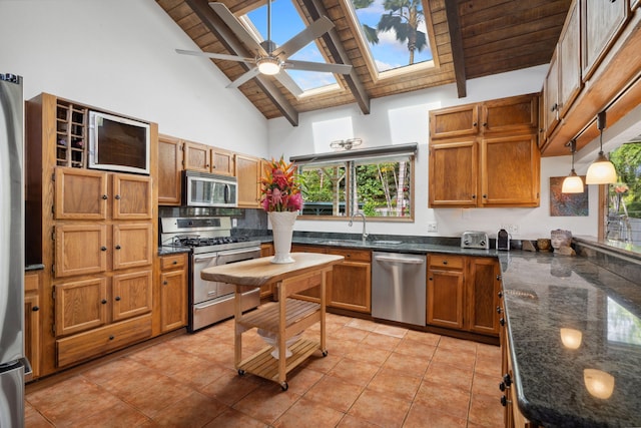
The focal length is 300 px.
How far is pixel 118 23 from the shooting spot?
10.5 ft

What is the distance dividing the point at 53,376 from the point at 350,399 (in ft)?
7.41

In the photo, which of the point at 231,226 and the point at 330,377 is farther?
the point at 231,226

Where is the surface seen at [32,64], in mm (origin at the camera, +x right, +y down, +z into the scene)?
(-2470, -1280, 2572)

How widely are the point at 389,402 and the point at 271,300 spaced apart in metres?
2.62

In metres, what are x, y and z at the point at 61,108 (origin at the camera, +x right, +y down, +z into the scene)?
(-2.10, -0.85, 2.43)

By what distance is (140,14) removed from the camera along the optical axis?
3.39 metres

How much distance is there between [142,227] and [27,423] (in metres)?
1.54

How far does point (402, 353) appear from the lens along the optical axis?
2.79m

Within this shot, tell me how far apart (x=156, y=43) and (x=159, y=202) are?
191cm

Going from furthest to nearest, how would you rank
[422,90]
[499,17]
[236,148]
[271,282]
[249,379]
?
[236,148]
[422,90]
[499,17]
[249,379]
[271,282]

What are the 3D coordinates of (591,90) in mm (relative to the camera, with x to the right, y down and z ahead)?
(1337, -608, 1480)

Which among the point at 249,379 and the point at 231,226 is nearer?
the point at 249,379

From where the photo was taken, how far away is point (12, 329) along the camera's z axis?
140cm

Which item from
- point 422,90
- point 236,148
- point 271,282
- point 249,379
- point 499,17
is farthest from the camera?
point 236,148

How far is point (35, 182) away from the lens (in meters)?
2.30

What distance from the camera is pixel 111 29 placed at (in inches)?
124

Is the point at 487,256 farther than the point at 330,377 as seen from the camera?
Yes

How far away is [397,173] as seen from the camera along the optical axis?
4.21 metres

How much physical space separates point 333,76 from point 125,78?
8.21 feet

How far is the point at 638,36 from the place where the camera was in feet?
3.32

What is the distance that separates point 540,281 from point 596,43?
1205 millimetres

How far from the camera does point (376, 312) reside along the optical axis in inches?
140
